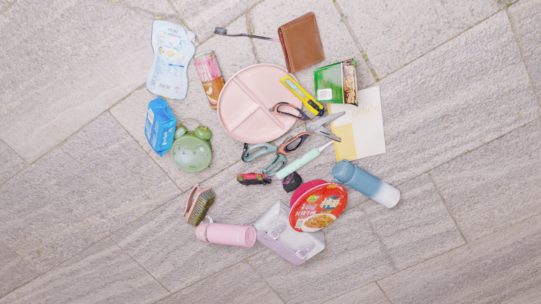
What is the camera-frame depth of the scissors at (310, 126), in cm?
104.3
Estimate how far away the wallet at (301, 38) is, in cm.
94.8
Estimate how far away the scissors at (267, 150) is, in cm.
109.4
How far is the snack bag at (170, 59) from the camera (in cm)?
99.1
